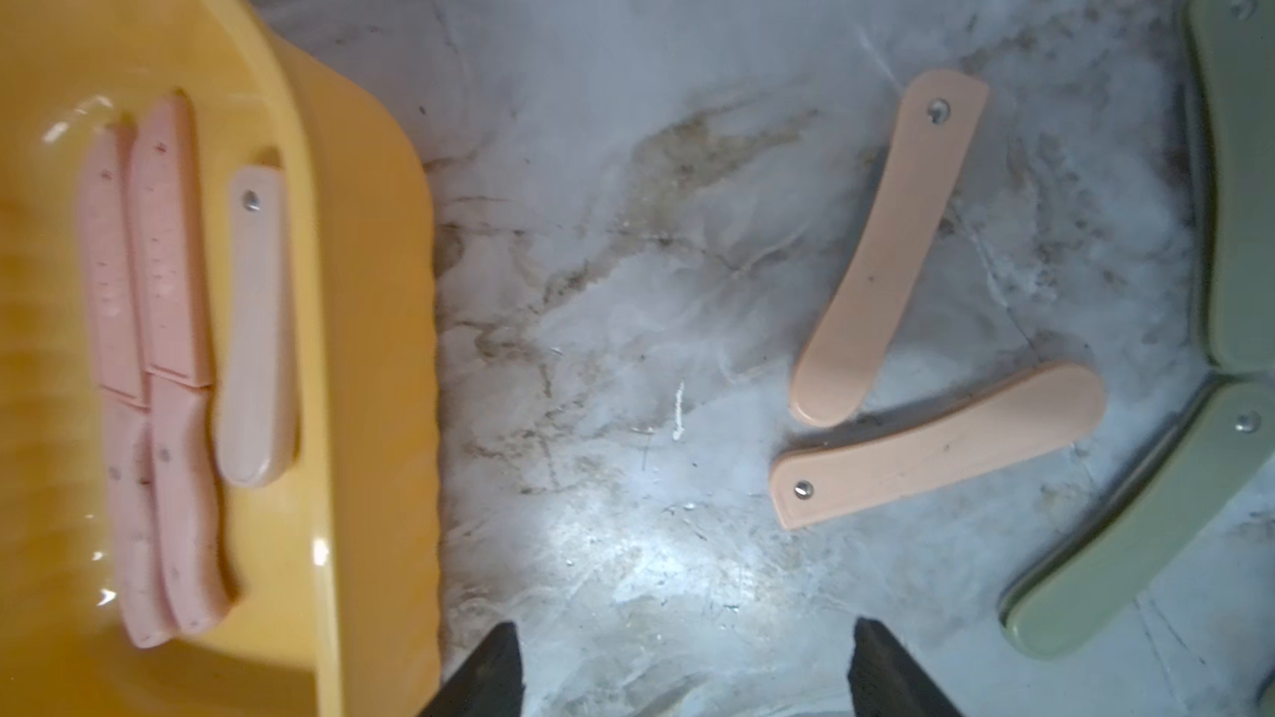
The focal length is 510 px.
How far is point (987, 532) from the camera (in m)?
0.165
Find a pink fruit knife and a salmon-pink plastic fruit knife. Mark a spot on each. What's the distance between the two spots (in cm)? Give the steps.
Pink fruit knife: pixel (101, 208), depth ≈ 16.9 cm
Salmon-pink plastic fruit knife: pixel (163, 157), depth ≈ 16.4 cm
Gap across the image ≈ 2.9 cm
Depth gap = 16.9 - 16.4 = 0.5 cm
Total distance = sqrt(gap across the image^2 + depth gap^2) = sqrt(2.9^2 + 0.5^2) = 2.9 cm
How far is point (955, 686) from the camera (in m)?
0.174
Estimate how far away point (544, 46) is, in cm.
15.5
